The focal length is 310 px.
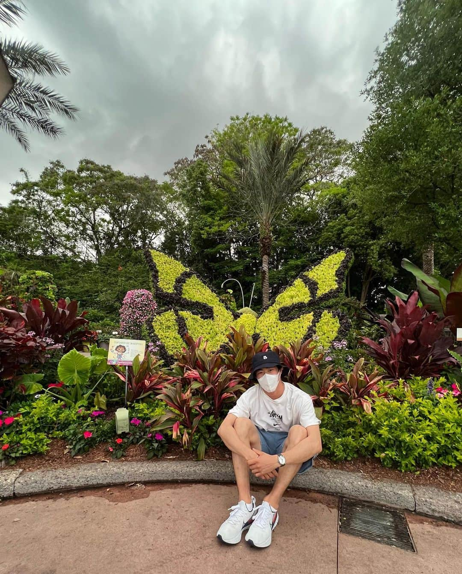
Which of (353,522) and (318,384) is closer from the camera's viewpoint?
(353,522)

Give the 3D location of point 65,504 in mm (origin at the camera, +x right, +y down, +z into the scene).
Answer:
(-1149, 1516, 2145)

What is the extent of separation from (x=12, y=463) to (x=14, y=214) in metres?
18.6

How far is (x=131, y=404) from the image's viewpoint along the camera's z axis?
304cm

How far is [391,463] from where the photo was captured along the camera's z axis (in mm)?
2346

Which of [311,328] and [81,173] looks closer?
[311,328]

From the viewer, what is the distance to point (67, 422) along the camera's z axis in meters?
2.79

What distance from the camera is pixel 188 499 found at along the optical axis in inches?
85.8

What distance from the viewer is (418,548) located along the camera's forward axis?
175 cm

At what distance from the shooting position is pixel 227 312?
566cm

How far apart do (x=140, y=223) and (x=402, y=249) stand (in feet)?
47.8

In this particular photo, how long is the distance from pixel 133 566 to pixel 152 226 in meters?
18.8

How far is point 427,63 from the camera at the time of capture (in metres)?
8.16

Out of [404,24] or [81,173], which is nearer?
[404,24]

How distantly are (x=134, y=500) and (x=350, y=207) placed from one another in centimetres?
1500

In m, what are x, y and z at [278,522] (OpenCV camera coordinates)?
(0.30, 1.49, 1.95)

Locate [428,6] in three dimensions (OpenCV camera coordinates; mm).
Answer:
(5046, -7173, 7887)

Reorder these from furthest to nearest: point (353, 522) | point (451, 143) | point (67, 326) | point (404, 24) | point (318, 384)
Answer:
1. point (404, 24)
2. point (451, 143)
3. point (67, 326)
4. point (318, 384)
5. point (353, 522)

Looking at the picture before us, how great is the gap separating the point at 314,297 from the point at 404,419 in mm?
3034

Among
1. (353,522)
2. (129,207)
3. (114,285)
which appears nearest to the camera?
(353,522)

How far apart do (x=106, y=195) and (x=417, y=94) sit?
15742 mm

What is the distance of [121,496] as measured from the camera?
7.29ft

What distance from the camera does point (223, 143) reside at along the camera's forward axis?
54.1ft
